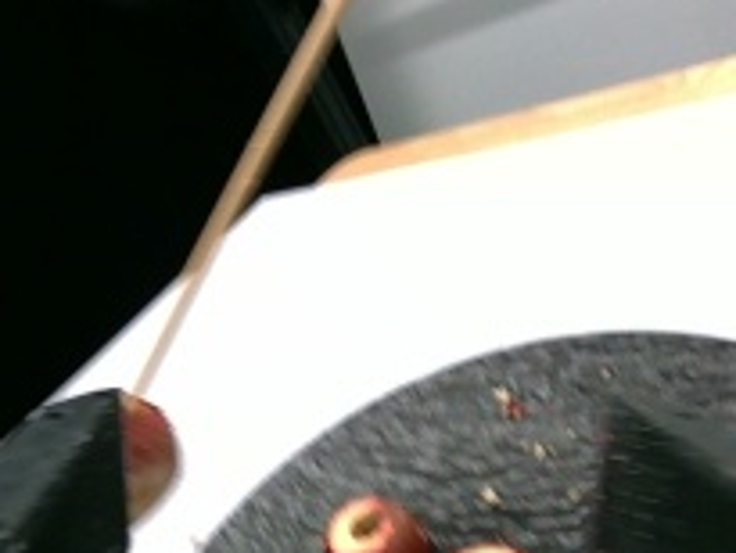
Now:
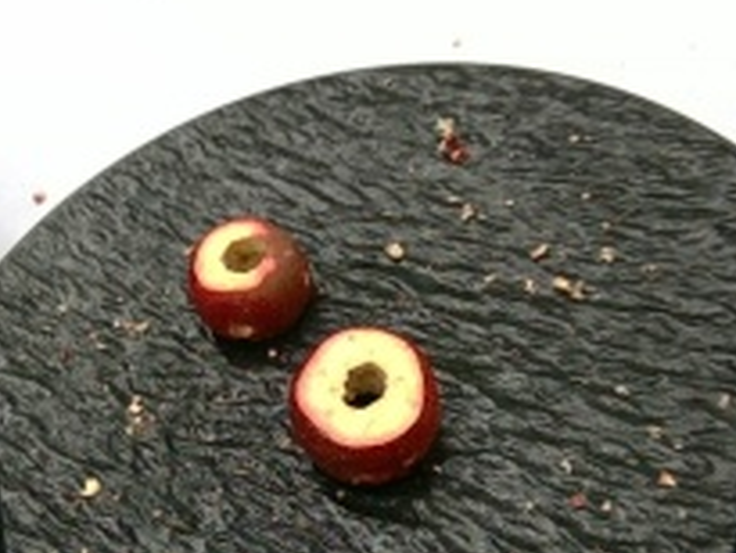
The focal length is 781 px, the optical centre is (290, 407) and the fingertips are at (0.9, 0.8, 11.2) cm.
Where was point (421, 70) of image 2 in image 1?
[472, 361]
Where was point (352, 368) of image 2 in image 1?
out of view
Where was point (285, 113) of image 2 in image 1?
[376, 422]
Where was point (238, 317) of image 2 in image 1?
out of view
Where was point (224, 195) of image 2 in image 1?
[341, 493]
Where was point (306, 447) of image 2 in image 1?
out of view
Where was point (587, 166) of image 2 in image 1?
[623, 389]
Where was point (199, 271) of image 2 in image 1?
[333, 546]
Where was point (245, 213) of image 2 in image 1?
[361, 496]
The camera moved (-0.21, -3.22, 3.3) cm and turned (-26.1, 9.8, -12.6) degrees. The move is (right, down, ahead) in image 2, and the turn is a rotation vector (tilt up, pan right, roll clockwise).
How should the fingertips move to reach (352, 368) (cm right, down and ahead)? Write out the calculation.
Same point in image 1: out of view, so can't triangulate
Depth ~ 15.7 cm
Right of the camera = (x - centre x) * depth / focal length = (352 - 290) * 15.7 / 781 = 1.2 cm
Down from the camera = (y - centre y) * depth / focal length = (368 - 407) * 15.7 / 781 = -0.8 cm
From the fingertips = (right, down, depth) - fingertips = (1.2, -0.8, 15.7) - (0.9, 0.8, 11.2) = (0.3, -1.6, 4.5) cm
Is that point where the fingertips would close? no
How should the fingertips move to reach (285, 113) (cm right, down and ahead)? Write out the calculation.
Same point in image 1: (376, 422)
Lens distortion: small
Corrected for the turn = (376, 422) rotated by (26.1, -9.8, 12.6) degrees = (279, 51)
Shift in y = 51 - 113 = -62 px
Pixels from centre = 51 - 407 = -356 px
Depth = (focal length * move down - pixels from centre * move ahead) / shift = (781 * (-3.22) - (-356) * 3.3) / (-62) = (-2514.82 - (-1174.8)) / (-62) = -1340.02 / (-62) = 21.6 cm
Right of the camera = (x - centre x) * depth / focal length = (285 - 290) * 21.6 / 781 = -0.1 cm
Down from the camera = (y - centre y) * depth / focal length = (113 - 407) * 21.6 / 781 = -8.1 cm
From the fingertips = (right, down, depth) - fingertips = (-0.1, -8.1, 21.6) - (0.9, 0.8, 11.2) = (-1.0, -8.9, 10.4) cm
Is that point where the fingertips would close? no
